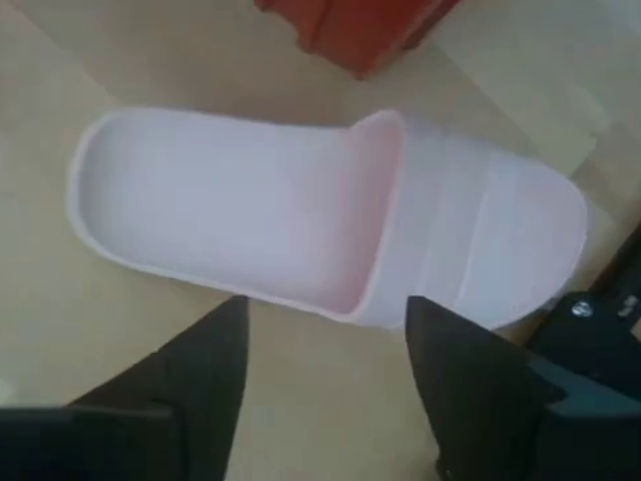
Question: How far back from the lens is the pink slide at x=323, y=219? A rough figure will do. Reply in plain English.
Answer: The pink slide at x=323, y=219 sits about 22 cm away.

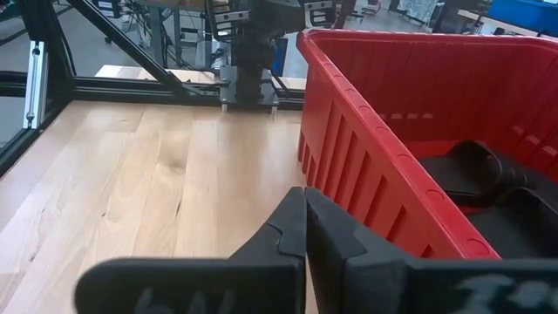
Question: How far back from the lens is the black slides at x=488, y=178? A rough figure will do. Reply in plain English.
Answer: The black slides at x=488, y=178 sits about 41 cm away.

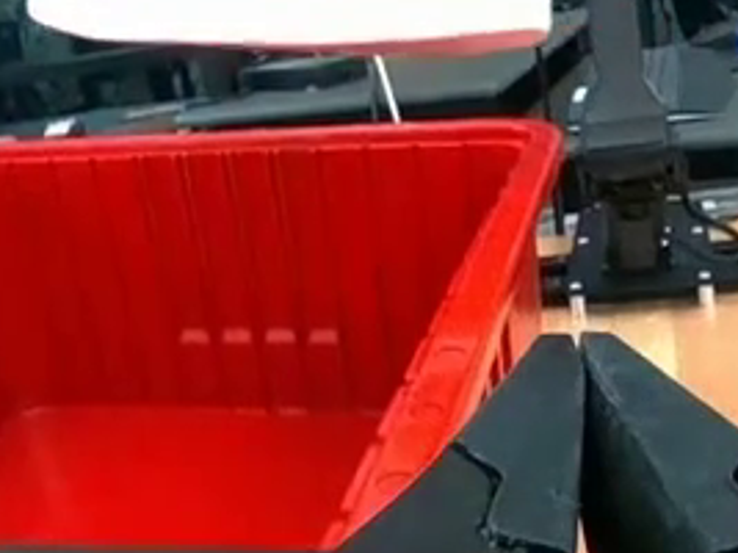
Question: How far back from the lens is the spot at pixel x=545, y=106? A rough figure will do. Reply in plain English.
Answer: The spot at pixel x=545, y=106 sits about 115 cm away.

